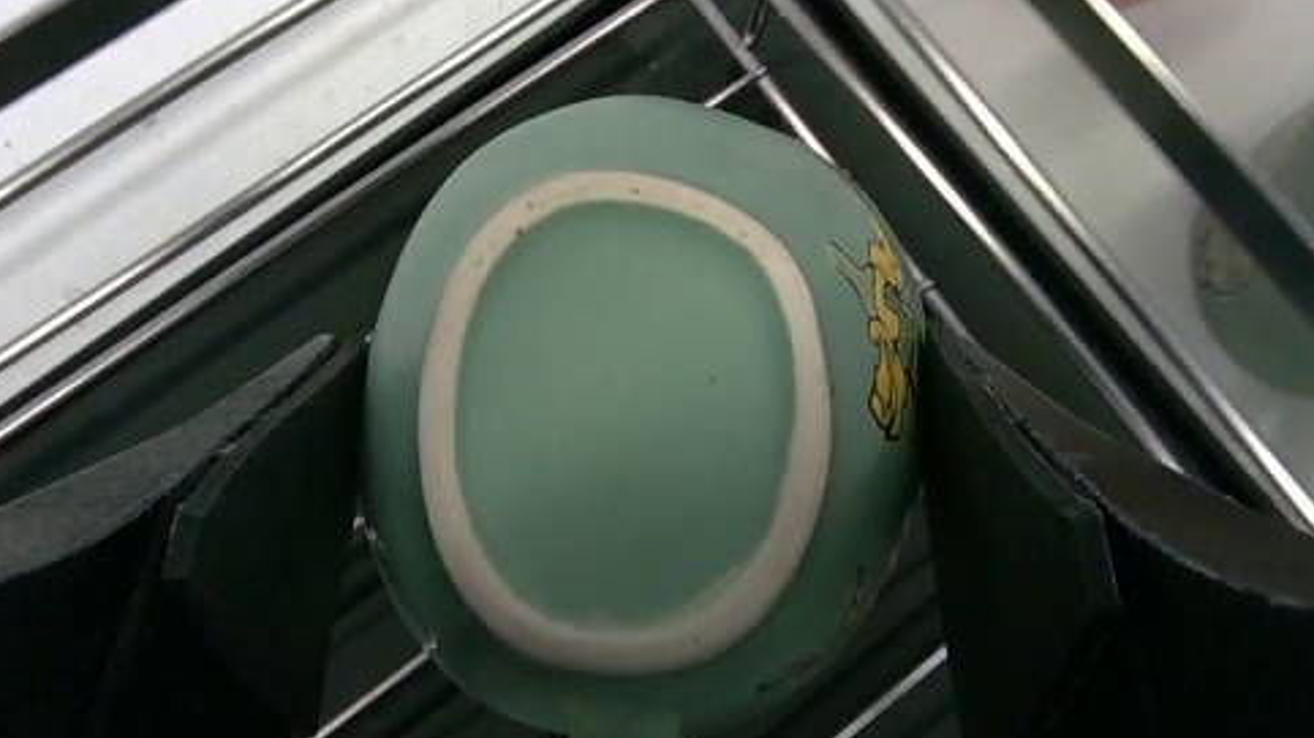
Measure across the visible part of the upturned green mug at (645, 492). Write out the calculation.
Real span ≈ 6.5 cm
Endpoints: (367, 487), (914, 497)
Span in pixels = √((914 - 367)² + (497 - 487)²) = 547 px
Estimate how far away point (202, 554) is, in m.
0.092
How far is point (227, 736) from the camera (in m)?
0.099
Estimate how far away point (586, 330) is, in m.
0.115
